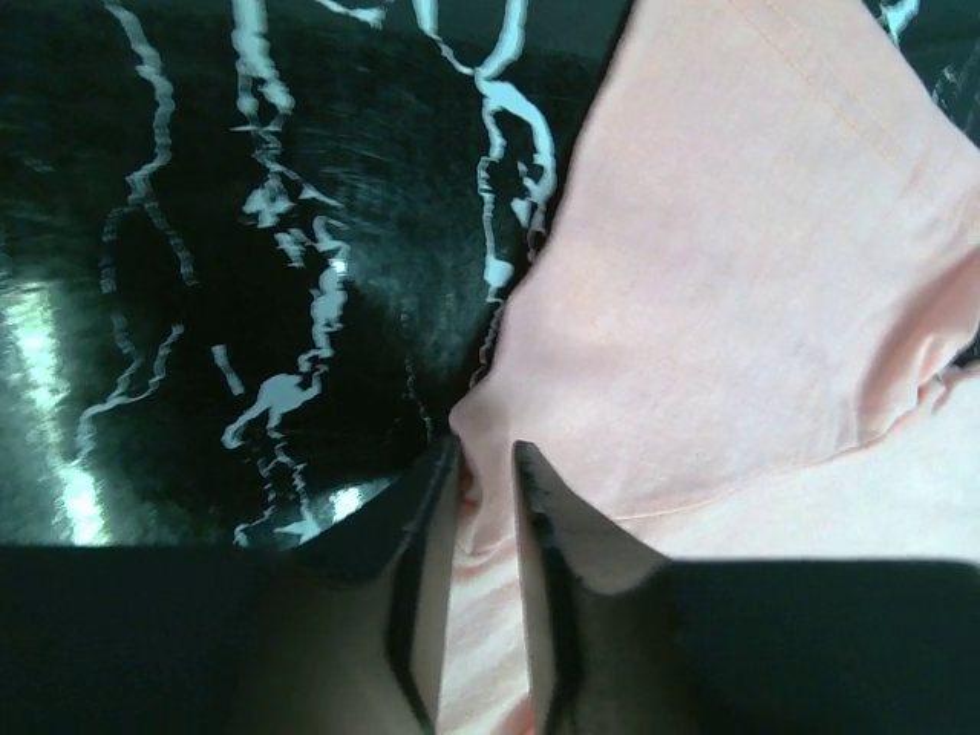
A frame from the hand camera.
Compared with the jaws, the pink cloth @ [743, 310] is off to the right.
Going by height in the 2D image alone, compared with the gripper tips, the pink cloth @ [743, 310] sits higher.
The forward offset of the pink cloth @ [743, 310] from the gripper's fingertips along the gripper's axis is 54 millimeters.
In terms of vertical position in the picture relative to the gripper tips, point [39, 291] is further up.
